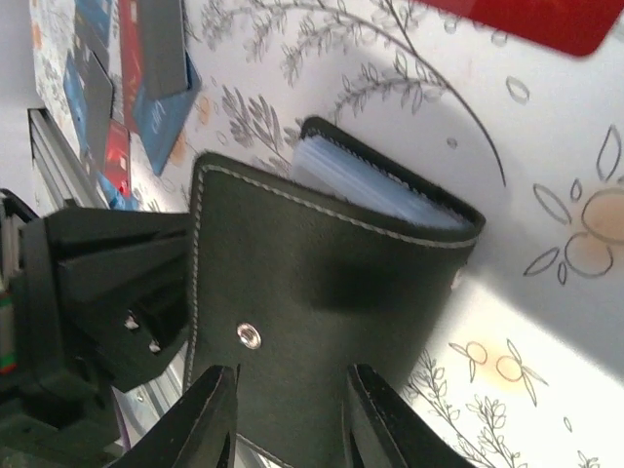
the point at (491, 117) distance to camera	10.5 centimetres
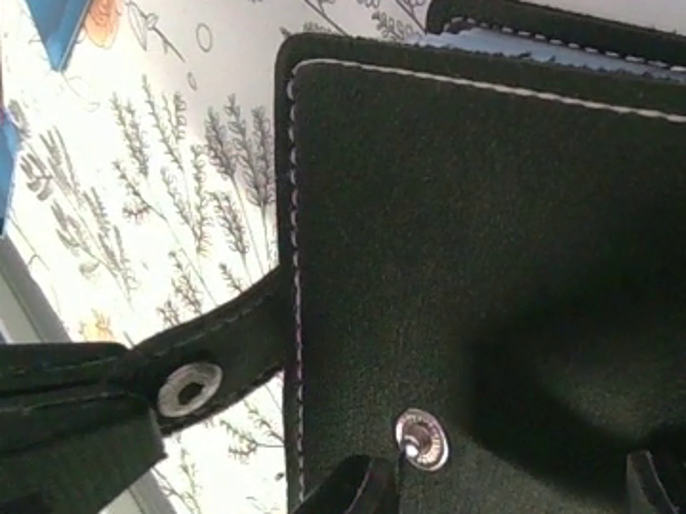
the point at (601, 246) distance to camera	8.3 centimetres
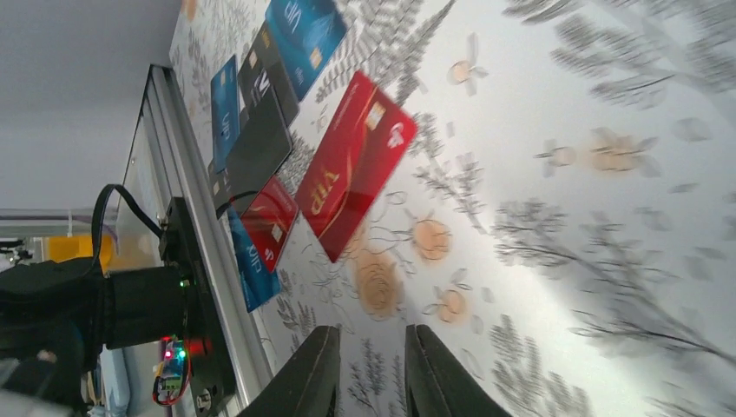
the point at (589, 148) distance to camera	10.9 centimetres
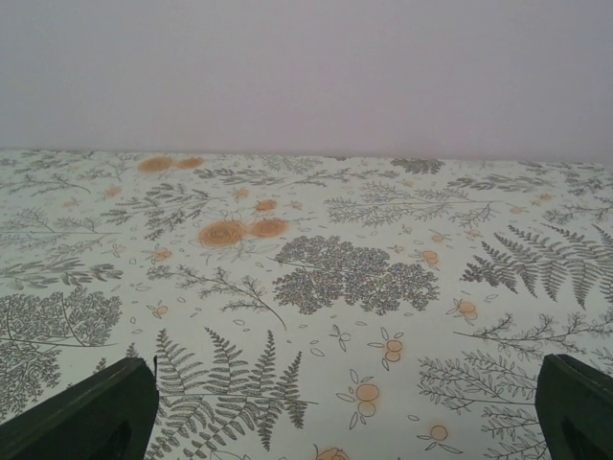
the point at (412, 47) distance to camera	40.2 centimetres
